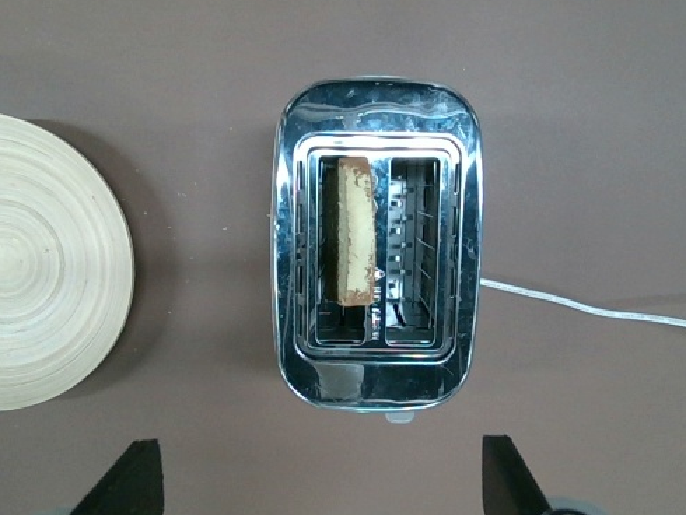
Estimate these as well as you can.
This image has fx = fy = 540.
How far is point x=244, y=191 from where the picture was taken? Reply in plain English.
Estimated at 57.4 centimetres.
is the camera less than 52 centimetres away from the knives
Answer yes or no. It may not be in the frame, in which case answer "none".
none
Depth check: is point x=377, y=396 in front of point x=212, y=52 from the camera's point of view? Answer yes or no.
Yes.
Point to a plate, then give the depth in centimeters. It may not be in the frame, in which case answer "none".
x=6, y=279, 58.0 centimetres
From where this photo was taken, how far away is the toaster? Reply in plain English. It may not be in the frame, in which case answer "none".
I'd say 40.3 centimetres.
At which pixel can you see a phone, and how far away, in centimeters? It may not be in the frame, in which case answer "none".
none
